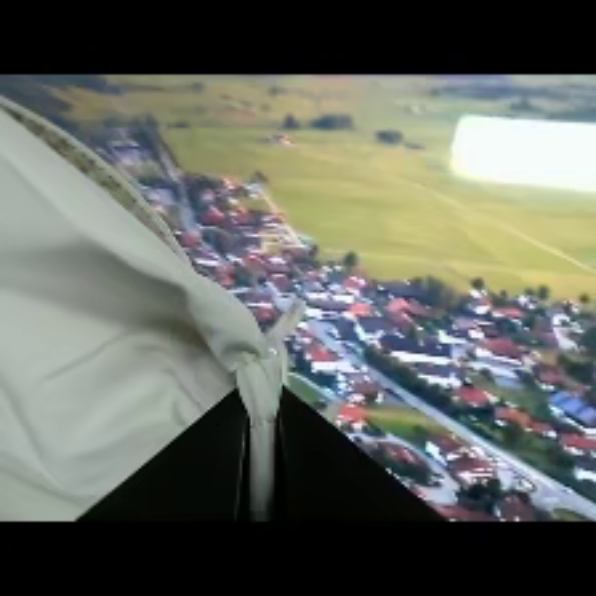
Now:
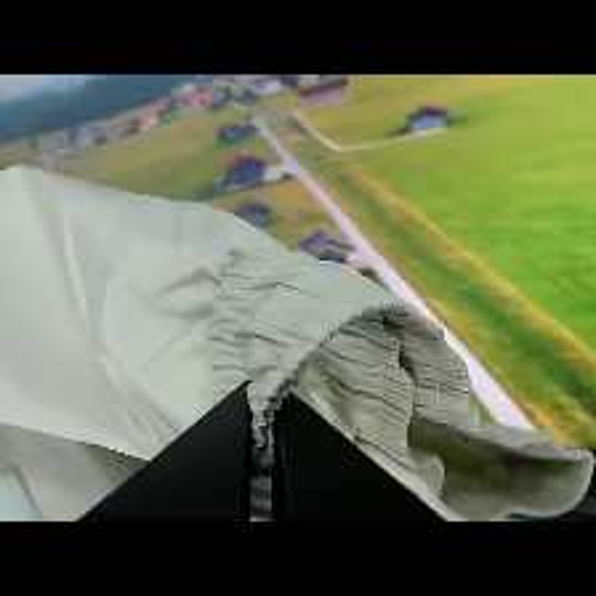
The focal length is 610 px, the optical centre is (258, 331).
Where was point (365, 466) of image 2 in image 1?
on the gripper
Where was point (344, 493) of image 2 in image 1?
on the gripper
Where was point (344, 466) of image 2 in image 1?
on the gripper
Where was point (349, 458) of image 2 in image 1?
on the gripper
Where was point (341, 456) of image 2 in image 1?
on the gripper
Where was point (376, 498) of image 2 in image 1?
on the gripper
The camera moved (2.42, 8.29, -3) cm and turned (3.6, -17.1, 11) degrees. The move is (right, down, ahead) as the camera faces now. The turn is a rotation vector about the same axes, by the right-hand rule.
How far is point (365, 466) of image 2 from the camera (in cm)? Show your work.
In image 1: it moves with the camera, so can't triangulate
Estimated depth ≈ 11.6 cm
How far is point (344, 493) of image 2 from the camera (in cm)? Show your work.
In image 1: it moves with the camera, so can't triangulate
Estimated depth ≈ 10.8 cm
